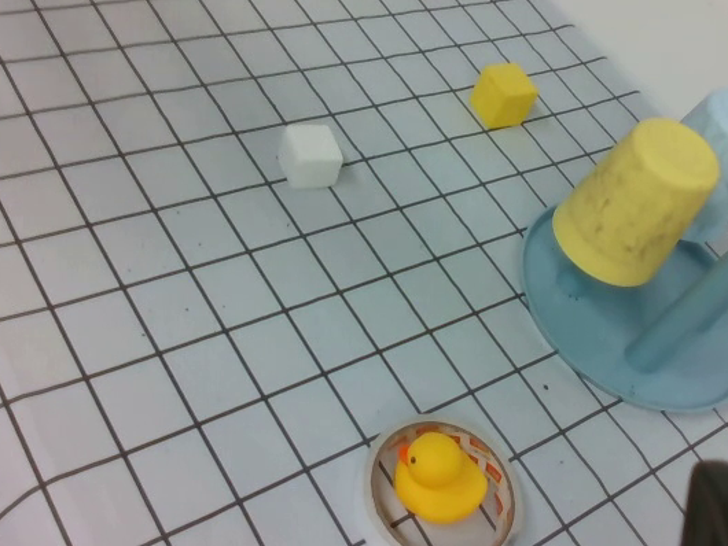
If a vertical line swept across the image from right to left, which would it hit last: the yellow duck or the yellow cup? the yellow duck
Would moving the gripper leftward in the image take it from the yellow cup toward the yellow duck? yes
